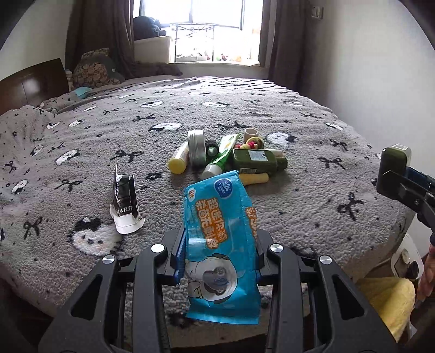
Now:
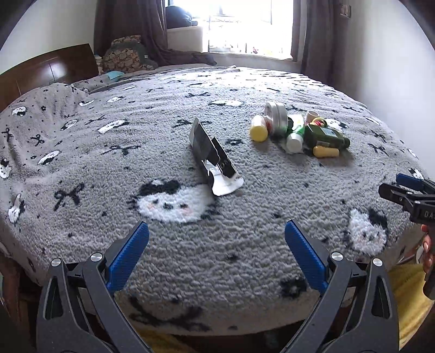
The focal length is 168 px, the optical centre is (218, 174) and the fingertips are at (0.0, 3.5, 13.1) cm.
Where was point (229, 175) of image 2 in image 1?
[135, 215]
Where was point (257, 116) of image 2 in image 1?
[185, 143]
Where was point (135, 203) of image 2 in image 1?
[71, 237]
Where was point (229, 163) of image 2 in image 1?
[134, 204]
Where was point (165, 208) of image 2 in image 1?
[88, 243]
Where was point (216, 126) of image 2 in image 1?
[145, 158]
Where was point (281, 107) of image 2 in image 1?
[199, 137]
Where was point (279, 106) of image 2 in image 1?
[197, 136]
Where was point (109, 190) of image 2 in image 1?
[57, 225]
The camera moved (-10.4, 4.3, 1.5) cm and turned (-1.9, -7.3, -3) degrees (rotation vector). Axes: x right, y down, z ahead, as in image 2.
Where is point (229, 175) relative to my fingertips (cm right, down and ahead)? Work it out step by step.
Same point in image 1: (135, 215)
Lens distortion: too large to triangulate
Depth ≈ 20.7 cm
Right of the camera = (x − centre x) × depth ÷ focal length = (229 − 218) × 20.7 ÷ 168 = 1.4 cm
Down from the camera = (y − centre y) × depth ÷ focal length = (175 − 174) × 20.7 ÷ 168 = 0.1 cm
Offset = (right, down, depth) − fingertips = (1.4, 0.1, 20.7) − (0.0, 3.5, 13.1) = (1.4, -3.4, 7.6) cm
Between the fingers? no
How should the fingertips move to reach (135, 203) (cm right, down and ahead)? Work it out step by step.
Same point in image 1: (71, 237)
Lens distortion: too large to triangulate
Depth ≈ 18.0 cm
Right of the camera ≈ -9.8 cm
Down from the camera ≈ 3.4 cm
Offset = (right, down, depth) − fingertips = (-9.8, 3.4, 18.0) − (0.0, 3.5, 13.1) = (-9.8, -0.1, 4.9) cm
Between the fingers? no
